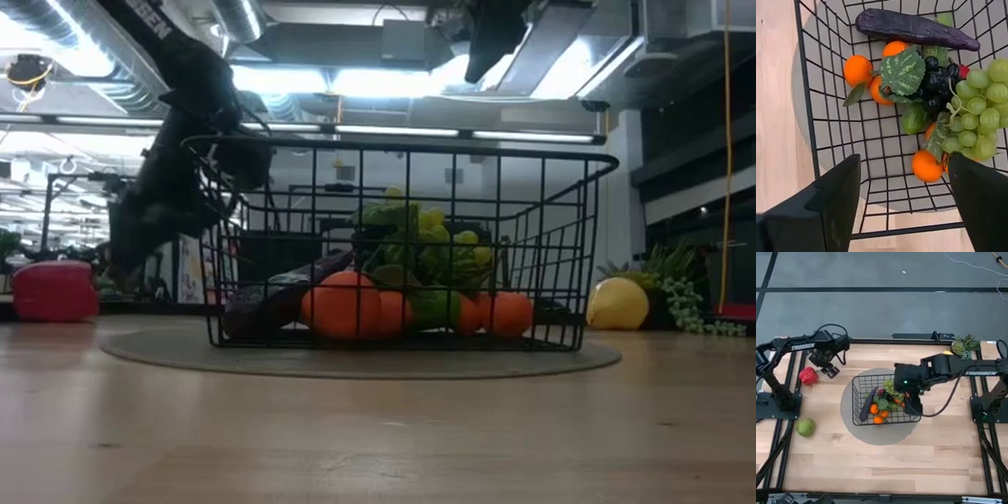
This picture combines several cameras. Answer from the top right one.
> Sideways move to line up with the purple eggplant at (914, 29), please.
right by 2.6 centimeters
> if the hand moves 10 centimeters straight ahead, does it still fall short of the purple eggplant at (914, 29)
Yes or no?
yes
